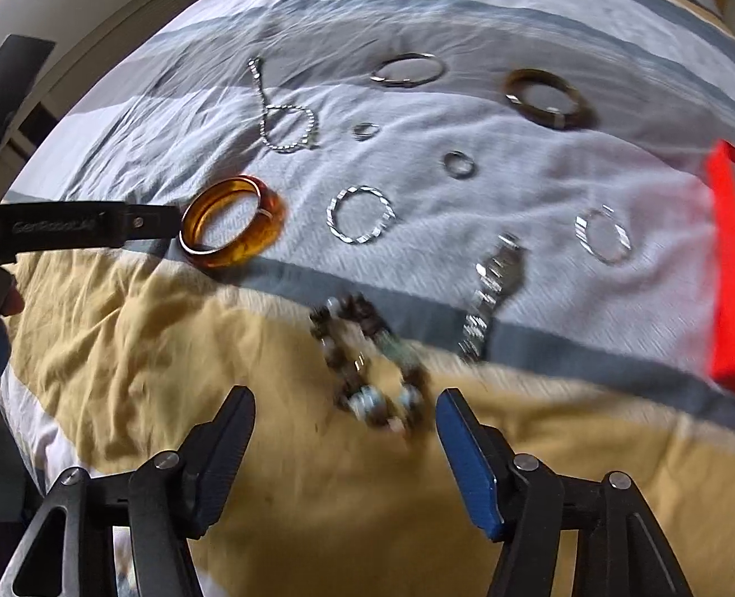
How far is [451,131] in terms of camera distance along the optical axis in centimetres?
22.5

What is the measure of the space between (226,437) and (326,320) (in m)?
0.11

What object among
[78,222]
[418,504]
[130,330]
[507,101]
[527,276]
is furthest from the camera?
[507,101]

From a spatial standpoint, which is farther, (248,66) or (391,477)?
(248,66)

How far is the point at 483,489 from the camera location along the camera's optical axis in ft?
0.24

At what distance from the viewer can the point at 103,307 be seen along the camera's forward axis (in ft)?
0.74

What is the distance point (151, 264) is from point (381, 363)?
0.619ft

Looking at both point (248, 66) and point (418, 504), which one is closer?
point (418, 504)

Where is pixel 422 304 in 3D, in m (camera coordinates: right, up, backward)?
(0.029, -0.003, -0.182)

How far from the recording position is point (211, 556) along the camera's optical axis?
13.7 centimetres

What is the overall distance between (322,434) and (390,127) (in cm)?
21.3

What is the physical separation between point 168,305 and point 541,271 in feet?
0.77

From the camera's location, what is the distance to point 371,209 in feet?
0.69

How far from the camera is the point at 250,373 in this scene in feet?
0.59

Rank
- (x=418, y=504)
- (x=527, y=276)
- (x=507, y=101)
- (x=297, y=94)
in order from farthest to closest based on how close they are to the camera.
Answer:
(x=297, y=94)
(x=507, y=101)
(x=527, y=276)
(x=418, y=504)

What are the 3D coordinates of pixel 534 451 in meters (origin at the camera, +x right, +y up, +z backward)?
(0.083, -0.074, -0.142)

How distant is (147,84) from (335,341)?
49.4 cm

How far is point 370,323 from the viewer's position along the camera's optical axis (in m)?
0.18

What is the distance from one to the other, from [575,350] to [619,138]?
19.1cm

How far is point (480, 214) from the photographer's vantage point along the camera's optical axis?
19.7cm

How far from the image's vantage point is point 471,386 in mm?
162

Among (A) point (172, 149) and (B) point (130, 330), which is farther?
(A) point (172, 149)

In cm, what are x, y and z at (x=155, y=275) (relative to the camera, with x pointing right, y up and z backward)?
(-15.3, 1.7, -21.6)
